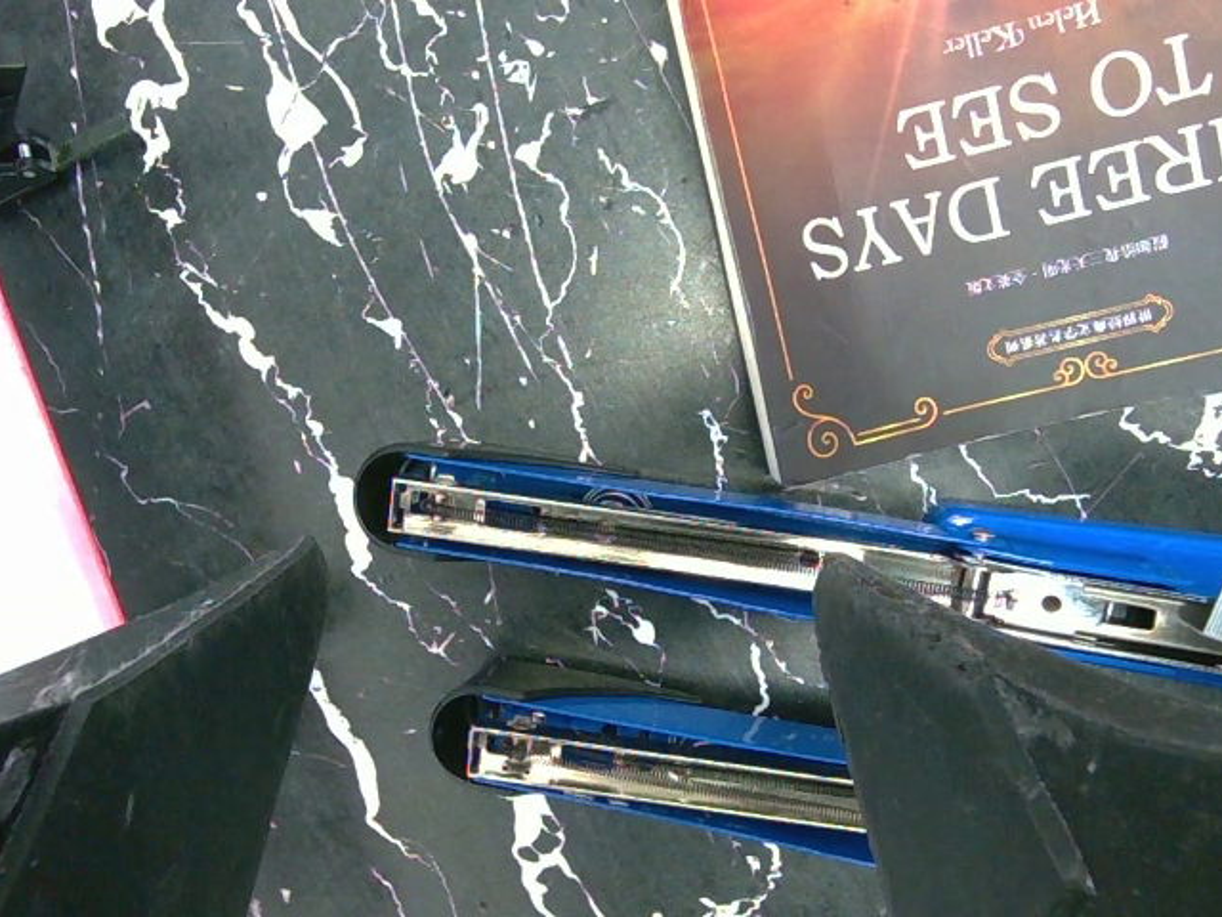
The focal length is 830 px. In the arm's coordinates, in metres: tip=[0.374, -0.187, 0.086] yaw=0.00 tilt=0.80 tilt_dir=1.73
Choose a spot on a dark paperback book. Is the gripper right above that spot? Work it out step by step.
Dark paperback book: at (1060, 195)
Spot straight below the gripper: (597, 525)
Offset right in the picture ≈ 0.101 m
Offset up in the picture ≈ 0.074 m
Picture right, in the arm's axes = (cos(yaw), sin(yaw)) = (cos(0.00), sin(0.00)) = (1.000, 0.000)
Picture up, in the arm's axes = (-sin(yaw), cos(yaw)) = (0.000, 1.000)
Move = offset right * picture right + offset up * picture up = 0.101 * (1.000, 0.000) + 0.074 * (0.000, 1.000) = (0.101, 0.074) m
Target = tip + move = (0.374, -0.187) + (0.101, 0.074) = (0.475, -0.113) m
Length of the move = sqrt(0.101^2 + 0.074^2) = 0.125 m
Lined up (within 0.02 m)? 0.125 >= 0.02, so no
